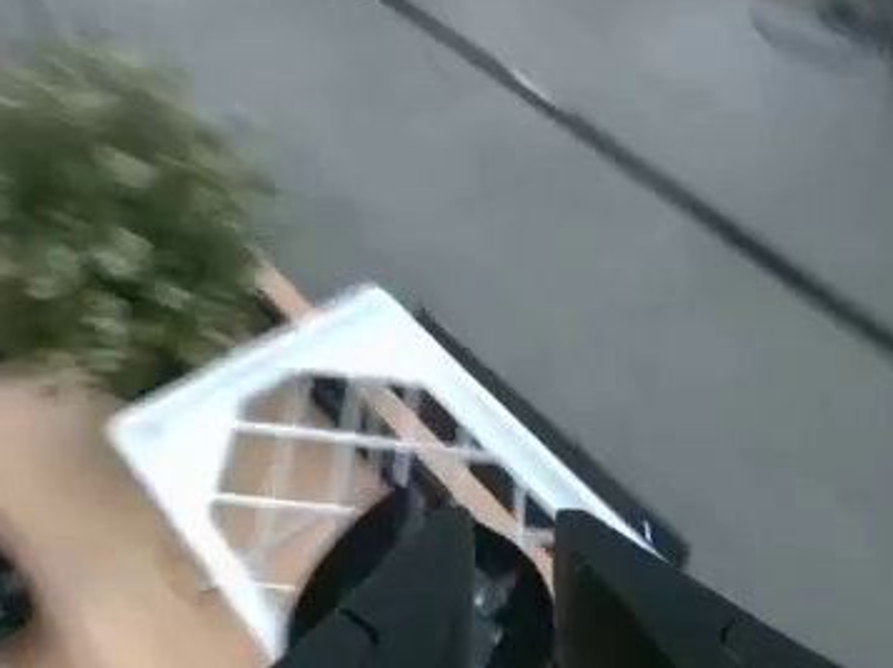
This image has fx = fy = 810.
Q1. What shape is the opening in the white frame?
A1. It is angular, with cut-off corners.

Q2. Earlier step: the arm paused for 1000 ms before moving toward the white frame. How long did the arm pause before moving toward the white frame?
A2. The arm paused for 1000 ms.

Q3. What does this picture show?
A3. A blurry view past dark gripper jaws shows a white rack-like frame with thin bars, a round black object, a leafy green plant, a tan surface and a grey area crossed by a dark line.

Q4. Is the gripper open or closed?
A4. Slightly open

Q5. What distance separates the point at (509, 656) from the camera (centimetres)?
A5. It's 26.4cm away.

